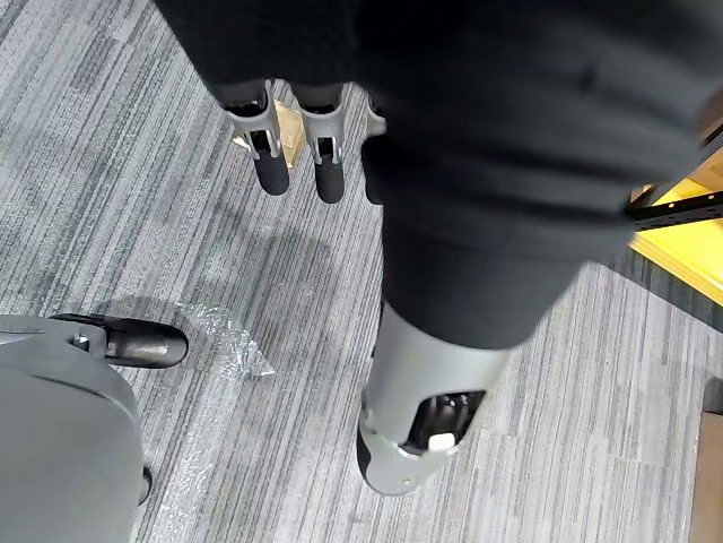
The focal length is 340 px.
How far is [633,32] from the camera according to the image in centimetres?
4.8

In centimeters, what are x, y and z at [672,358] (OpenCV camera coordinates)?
(96.7, 24.4, 109.8)

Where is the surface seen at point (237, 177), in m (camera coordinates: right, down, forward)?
(-0.246, -0.193, 0.630)

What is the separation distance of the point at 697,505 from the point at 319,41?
64.01 inches

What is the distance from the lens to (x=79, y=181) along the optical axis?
54.3 cm

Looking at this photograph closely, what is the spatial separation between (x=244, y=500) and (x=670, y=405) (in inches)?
48.61

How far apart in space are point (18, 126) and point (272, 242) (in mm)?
419

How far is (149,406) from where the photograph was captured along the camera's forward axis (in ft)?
1.763

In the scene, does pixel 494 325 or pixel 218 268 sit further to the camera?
pixel 218 268

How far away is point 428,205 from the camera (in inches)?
2.38

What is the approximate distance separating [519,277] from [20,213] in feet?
2.376

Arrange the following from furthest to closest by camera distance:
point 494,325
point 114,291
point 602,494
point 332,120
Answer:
1. point 602,494
2. point 114,291
3. point 332,120
4. point 494,325

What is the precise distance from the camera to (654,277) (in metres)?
1.089

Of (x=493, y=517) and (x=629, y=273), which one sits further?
(x=629, y=273)

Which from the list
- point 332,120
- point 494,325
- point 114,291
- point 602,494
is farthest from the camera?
point 602,494

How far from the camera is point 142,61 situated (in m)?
0.606

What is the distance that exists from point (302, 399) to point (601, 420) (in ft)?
2.590

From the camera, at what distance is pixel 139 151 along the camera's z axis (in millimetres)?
579

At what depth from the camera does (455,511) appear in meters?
0.696

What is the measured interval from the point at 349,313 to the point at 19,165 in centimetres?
57.3

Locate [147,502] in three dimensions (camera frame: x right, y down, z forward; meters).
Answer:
(-0.349, 0.343, 0.532)

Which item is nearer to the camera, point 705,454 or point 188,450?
point 188,450

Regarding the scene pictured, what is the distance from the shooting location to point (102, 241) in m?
0.542
